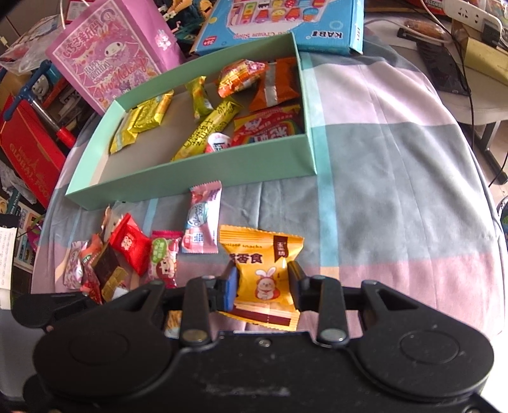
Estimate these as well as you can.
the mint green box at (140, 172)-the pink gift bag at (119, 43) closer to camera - the mint green box
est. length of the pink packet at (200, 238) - 7.5 cm
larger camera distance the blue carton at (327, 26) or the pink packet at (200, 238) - the blue carton
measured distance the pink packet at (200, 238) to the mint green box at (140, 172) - 9.8 cm
